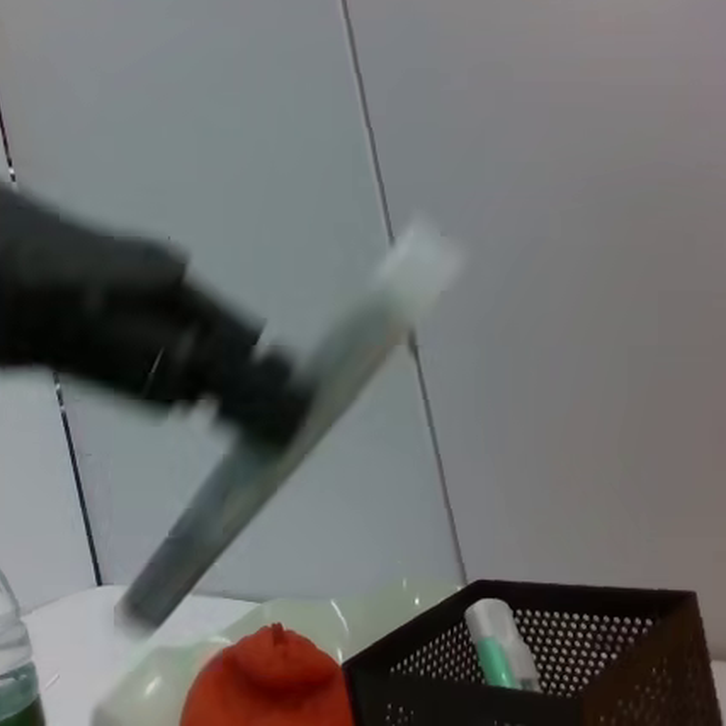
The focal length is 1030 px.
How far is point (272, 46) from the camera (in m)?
0.66
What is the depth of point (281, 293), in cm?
68.9
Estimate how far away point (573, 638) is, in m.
0.32
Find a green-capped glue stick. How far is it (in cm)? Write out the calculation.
Position in the image: (505, 645)
Edge pixels: (478, 656), (522, 642)
Size in pixels = √((522 - 478)² + (656 - 642)²) = 46 px
Real size ≈ 1.4 cm
Depth = focal length · real size / size in pixels = 1030 · 1.4 / 46 = 31.3 cm
